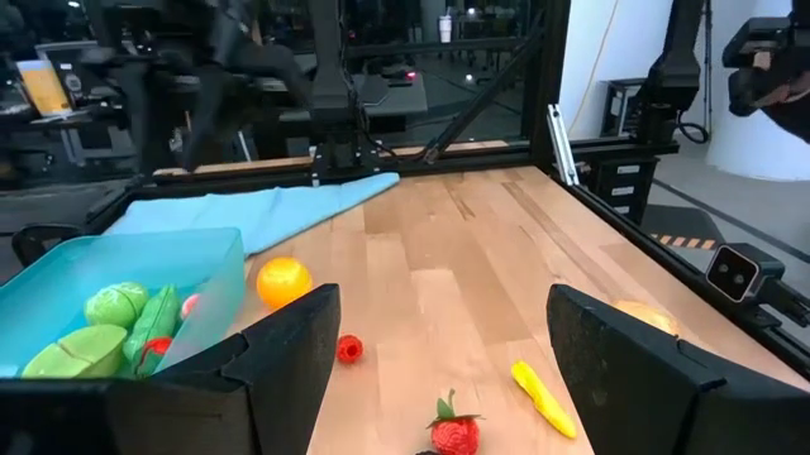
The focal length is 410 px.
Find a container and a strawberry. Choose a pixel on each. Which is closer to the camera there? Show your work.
Container: at (193, 259), depth ≈ 45.0 cm
Strawberry: at (453, 434), depth ≈ 26.4 cm
Depths: 26.4 < 45.0
Answer: strawberry
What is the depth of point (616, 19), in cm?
301.1
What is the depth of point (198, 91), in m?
0.34
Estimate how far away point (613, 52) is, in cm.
314.5
